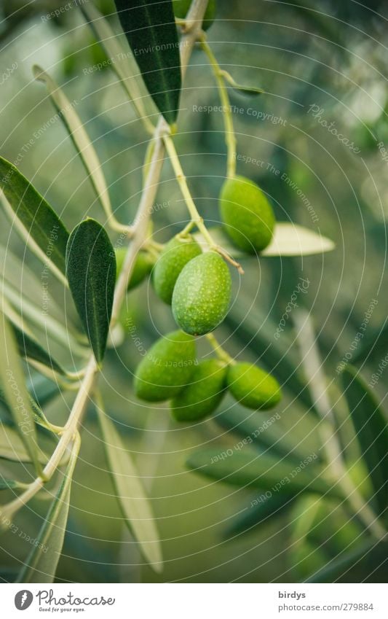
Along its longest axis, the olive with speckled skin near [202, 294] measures 2 centimeters.
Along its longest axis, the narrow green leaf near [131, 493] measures 5 centimeters.
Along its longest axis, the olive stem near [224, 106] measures 4 centimeters.
